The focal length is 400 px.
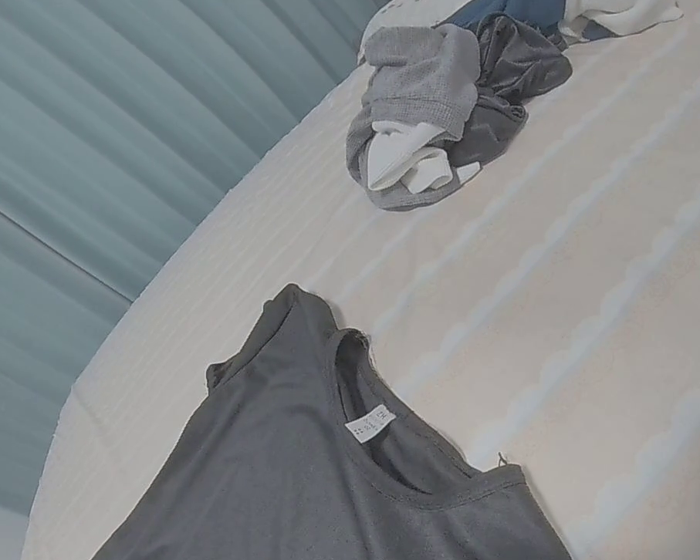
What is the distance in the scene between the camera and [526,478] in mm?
180

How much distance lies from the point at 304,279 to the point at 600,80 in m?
0.405

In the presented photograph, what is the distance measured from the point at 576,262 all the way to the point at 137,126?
1.564 meters

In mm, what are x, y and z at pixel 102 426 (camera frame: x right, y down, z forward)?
(-527, 278, 721)

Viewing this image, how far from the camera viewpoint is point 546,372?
21.7 centimetres

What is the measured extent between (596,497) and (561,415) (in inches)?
1.98

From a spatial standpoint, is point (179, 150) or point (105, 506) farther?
point (179, 150)

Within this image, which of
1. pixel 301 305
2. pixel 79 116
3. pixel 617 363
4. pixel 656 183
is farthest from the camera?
pixel 79 116

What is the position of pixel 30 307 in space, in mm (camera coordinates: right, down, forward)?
(-1355, 30, 1461)

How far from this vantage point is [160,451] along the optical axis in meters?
0.465

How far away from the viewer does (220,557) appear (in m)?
0.267

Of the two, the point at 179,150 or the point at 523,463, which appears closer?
the point at 523,463

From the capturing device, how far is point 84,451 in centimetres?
72.6

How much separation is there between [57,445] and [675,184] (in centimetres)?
146.6

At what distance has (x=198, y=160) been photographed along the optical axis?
1511 mm

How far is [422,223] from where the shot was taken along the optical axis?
1.337ft

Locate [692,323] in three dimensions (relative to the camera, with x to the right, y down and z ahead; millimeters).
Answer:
(186, 11, 178)

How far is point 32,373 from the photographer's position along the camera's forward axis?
1552mm

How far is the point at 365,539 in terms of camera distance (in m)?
0.204

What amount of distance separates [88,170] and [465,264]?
155.7 cm

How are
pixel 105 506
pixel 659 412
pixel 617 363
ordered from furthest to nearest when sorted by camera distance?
pixel 105 506 > pixel 617 363 > pixel 659 412

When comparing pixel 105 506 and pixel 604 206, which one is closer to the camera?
pixel 604 206

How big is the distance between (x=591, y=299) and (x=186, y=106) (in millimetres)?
1550
